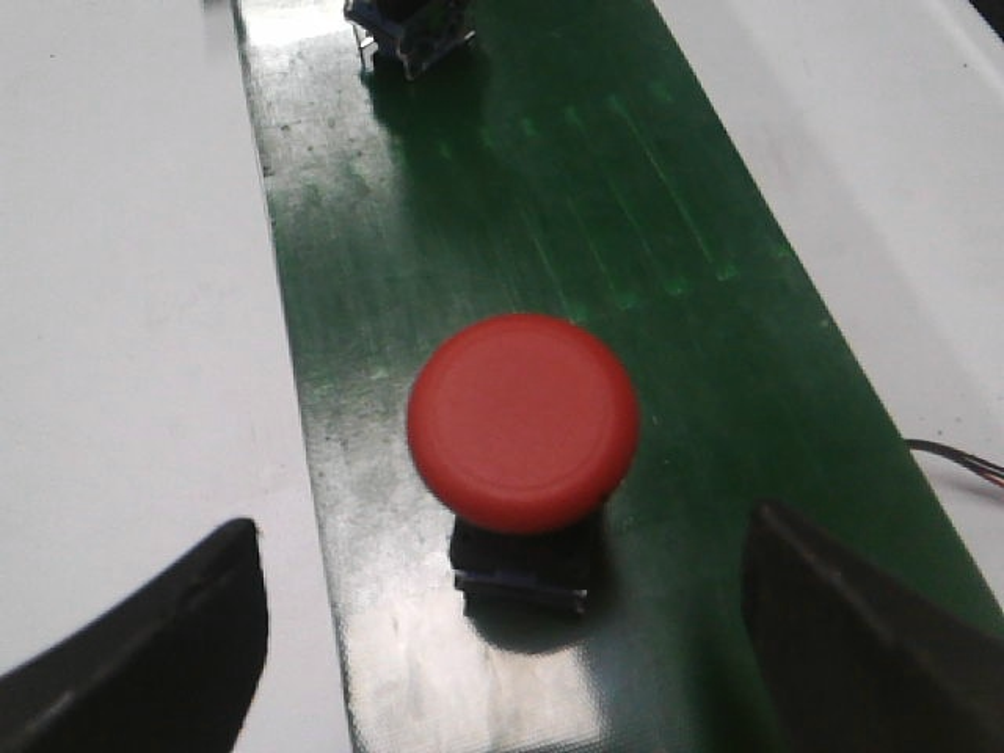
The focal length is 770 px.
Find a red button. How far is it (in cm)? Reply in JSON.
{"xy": [521, 407], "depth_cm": 13.1}
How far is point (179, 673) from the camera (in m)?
0.086
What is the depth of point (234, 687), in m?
0.100
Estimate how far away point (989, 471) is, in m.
0.249
